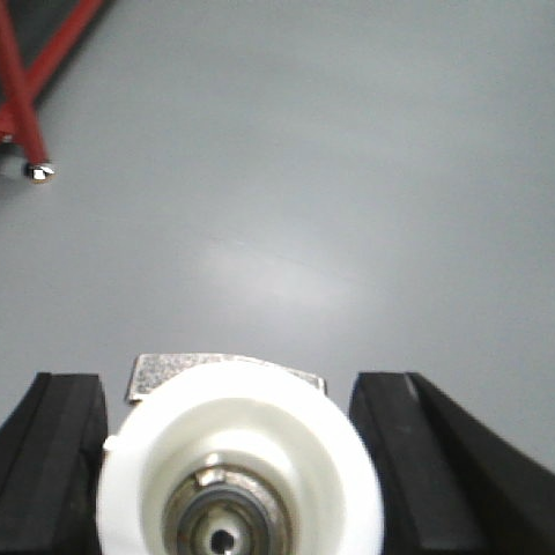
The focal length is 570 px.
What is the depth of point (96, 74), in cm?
176.7
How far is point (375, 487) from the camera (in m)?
0.10
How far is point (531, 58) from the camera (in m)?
1.94
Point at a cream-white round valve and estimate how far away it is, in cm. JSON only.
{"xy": [236, 461], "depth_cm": 11.9}
